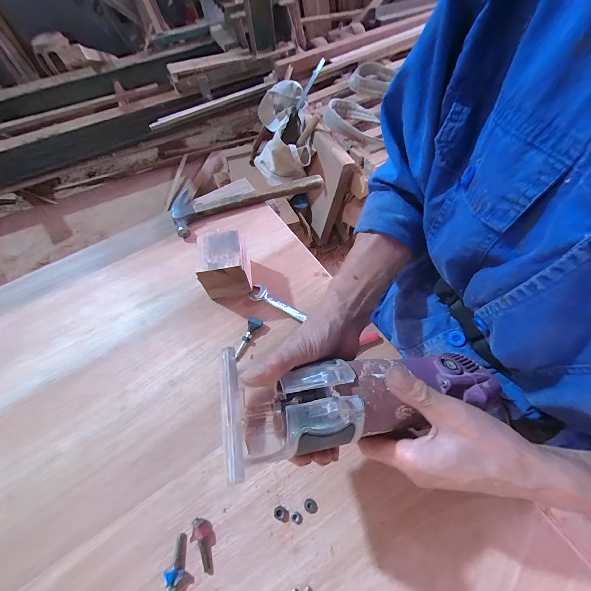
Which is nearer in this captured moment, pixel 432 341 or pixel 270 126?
pixel 432 341

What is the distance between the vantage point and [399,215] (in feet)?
1.016

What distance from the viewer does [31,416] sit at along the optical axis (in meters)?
0.383

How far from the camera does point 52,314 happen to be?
0.465 meters

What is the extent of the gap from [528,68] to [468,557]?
45.4 cm

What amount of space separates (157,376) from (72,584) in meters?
0.230

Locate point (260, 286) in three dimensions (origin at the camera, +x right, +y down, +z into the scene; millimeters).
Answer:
(-62, -15, 472)

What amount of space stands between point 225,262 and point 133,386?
0.762ft

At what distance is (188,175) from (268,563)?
2675 mm

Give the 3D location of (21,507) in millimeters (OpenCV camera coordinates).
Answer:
(-344, 266, 333)

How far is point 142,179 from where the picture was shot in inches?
88.30

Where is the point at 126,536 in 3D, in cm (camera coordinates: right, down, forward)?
(-20.0, 28.6, 31.4)

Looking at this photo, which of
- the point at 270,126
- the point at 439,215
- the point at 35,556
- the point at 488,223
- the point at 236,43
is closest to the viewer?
the point at 488,223

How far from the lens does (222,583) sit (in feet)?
0.960

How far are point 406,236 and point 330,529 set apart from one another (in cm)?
35.6

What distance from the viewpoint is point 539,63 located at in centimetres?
15.6

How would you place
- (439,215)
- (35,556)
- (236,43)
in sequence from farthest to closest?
(236,43)
(35,556)
(439,215)

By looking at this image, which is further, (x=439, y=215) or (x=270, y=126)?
(x=270, y=126)

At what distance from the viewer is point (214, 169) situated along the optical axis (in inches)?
87.59

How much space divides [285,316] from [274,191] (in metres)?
0.293

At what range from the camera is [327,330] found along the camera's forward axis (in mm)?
243

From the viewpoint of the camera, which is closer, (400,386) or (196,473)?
(400,386)

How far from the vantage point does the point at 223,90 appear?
195.8 centimetres
